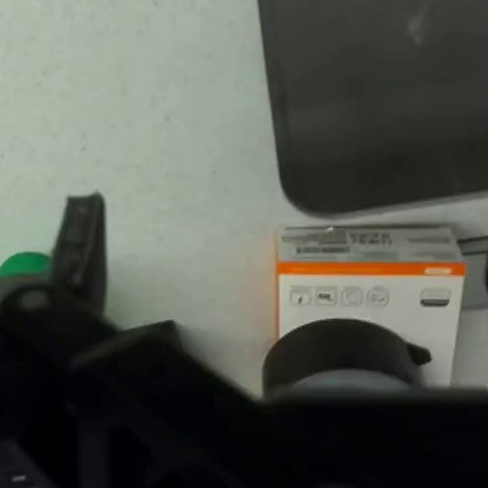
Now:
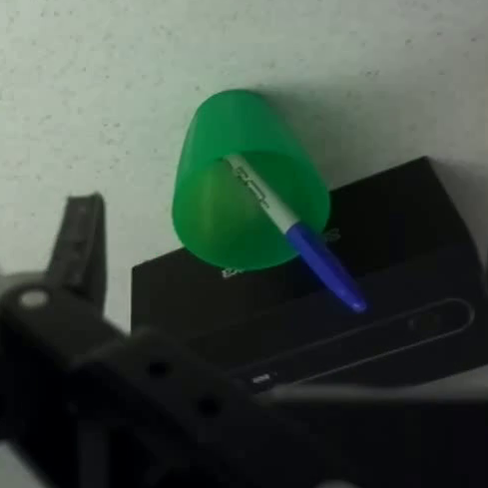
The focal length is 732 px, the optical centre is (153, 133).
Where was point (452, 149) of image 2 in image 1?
[190, 316]
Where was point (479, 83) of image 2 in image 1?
[210, 273]
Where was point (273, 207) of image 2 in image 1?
hidden
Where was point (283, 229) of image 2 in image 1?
hidden
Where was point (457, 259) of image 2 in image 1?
hidden
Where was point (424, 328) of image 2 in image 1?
hidden
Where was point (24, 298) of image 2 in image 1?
on the gripper
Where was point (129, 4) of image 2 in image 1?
out of view
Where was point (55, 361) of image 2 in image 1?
on the gripper
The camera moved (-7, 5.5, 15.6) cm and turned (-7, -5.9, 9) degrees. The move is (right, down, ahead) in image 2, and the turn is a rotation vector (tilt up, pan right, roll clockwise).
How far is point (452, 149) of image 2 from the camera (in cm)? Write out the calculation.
Same point in image 1: (190, 316)
Lens distortion: small
Corrected for the turn = (190, 316) rotated by (7, 5.9, -9) degrees = (285, 212)
Parallax in x = 285 − 452 = -167 px
Pixels from centre = 285 − 153 = 132 px
Depth = (focal length × move right − pixels from centre × move ahead) / parallax = (732 × (-7) − 132 × 15.6) / (-167) = (-5124 − 2059.2) / (-167) = -7183.2 / (-167) = 43.0 cm
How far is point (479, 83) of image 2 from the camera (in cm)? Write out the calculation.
Same point in image 1: (210, 273)
Lens distortion: small
Corrected for the turn = (210, 273) rotated by (7, 5.9, -9) degrees = (299, 167)
Parallax in x = 299 − 479 = -180 px
Pixels from centre = 299 − 153 = 146 px
Depth = (focal length × move right − pixels from centre × move ahead) / parallax = (732 × (-7) − 146 × 15.6) / (-180) = (-5124 − 2277.6) / (-180) = -7401.6 / (-180) = 41.1 cm
